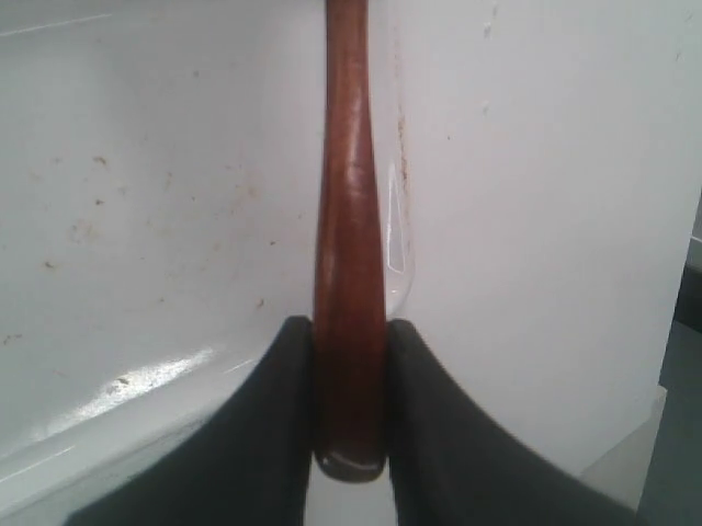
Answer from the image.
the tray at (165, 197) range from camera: 22.2 centimeters.
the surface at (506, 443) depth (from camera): 7.2 centimeters.
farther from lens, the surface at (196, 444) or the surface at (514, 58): The surface at (514, 58).
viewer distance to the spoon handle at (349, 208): 10.8 centimeters.
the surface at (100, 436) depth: 24.0 centimeters.
